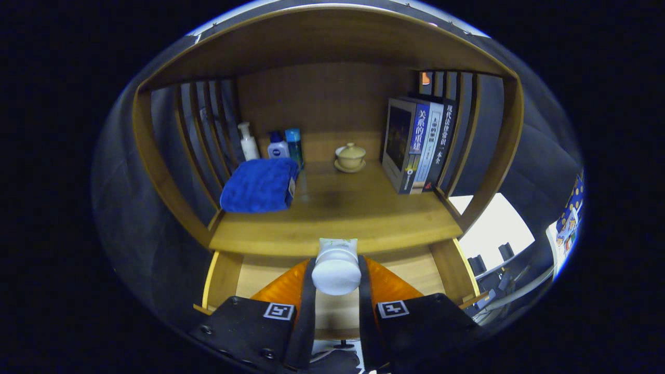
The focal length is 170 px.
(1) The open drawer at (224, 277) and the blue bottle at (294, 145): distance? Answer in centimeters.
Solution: 42.7 cm
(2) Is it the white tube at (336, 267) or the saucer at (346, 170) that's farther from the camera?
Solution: the saucer
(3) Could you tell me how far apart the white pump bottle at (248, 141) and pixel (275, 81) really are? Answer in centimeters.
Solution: 22.9 cm
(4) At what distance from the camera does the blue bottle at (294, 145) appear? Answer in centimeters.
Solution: 45.0 cm
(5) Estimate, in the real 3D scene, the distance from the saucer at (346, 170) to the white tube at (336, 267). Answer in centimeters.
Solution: 40.5 cm
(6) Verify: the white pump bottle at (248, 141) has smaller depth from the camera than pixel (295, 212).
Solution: no
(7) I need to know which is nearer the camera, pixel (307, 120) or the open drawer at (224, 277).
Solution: the open drawer at (224, 277)
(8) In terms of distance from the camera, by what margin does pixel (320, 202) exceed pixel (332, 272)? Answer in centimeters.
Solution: 27.6 cm
